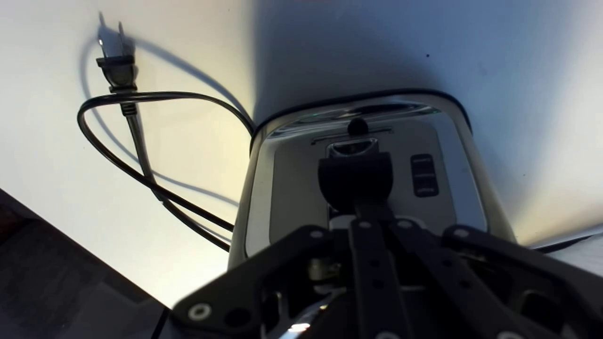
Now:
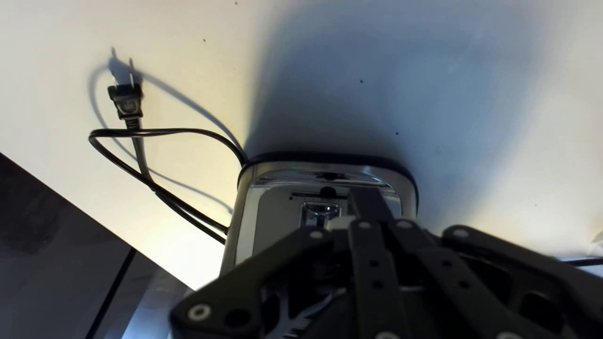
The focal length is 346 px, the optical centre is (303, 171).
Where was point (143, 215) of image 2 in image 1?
[154, 242]
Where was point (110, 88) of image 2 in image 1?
[99, 59]
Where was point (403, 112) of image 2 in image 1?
[429, 22]
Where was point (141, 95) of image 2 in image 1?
[134, 67]
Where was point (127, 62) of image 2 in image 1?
[116, 28]
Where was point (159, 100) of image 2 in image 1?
[153, 69]
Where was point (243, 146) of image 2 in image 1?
[250, 113]
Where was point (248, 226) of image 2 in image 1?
[264, 175]
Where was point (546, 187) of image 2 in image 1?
out of view
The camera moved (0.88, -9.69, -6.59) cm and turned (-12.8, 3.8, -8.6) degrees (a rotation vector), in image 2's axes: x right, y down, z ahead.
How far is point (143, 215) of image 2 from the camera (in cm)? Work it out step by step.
Match in image 1: (154, 242)
Lens distortion: small
Corrected for the turn = (154, 242) rotated by (12.8, -3.8, 8.6) degrees = (125, 140)
Disparity in y = 140 - 215 = -75 px
Pixels from centre = 140 - 171 = -31 px
Depth = (focal length × move down - pixels from centre × move ahead) / disparity = (346 × (-9.69) - (-31) × (-6.59)) / (-75) = (-3352.74 - 204.29) / (-75) = -3557.03 / (-75) = 47.4 cm
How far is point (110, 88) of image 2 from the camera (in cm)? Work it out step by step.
Match in image 1: (99, 59)
Lens distortion: small
Corrected for the turn = (99, 59) rotated by (12.8, -3.8, 8.6) degrees = (68, -80)
Disparity in y = -80 - 88 = -168 px
Pixels from centre = -80 - 171 = -251 px
Depth = (focal length × move down - pixels from centre × move ahead) / disparity = (346 × (-9.69) - (-251) × (-6.59)) / (-168) = (-3352.74 - 1654.09) / (-168) = -5006.83 / (-168) = 29.8 cm
